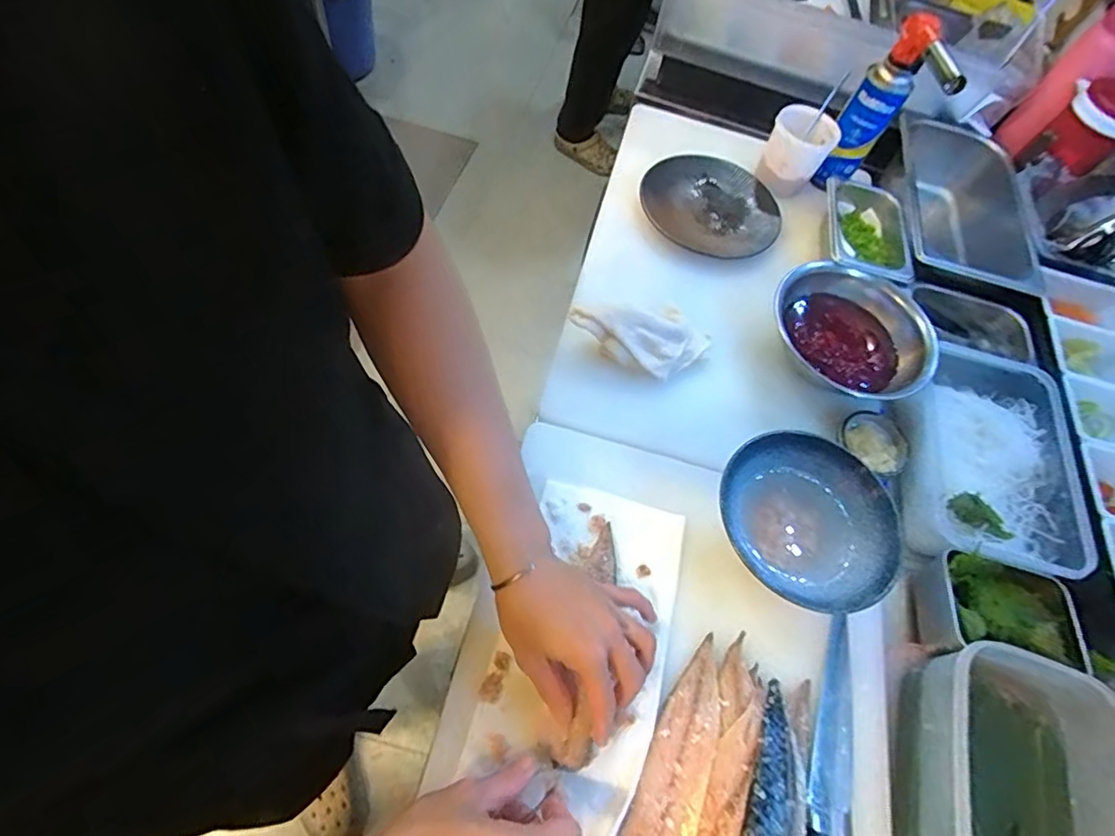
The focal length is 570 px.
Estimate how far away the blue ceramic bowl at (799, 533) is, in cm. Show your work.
Edges: (810, 434), (810, 610)
Real size ≈ 17.4 cm
Size in the image = 610 - 434 = 176 px
Depth = focal length × real size / size in the image = 570 × 17.4 / 176 = 56.4 cm
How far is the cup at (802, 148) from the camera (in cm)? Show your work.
Edges: (826, 114), (776, 177)
Real size ≈ 11.7 cm
Size in the image = √((826 - 776)² + (177 - 114)²) = 80 px
Depth = focal length × real size / size in the image = 570 × 11.7 / 80 = 83.4 cm
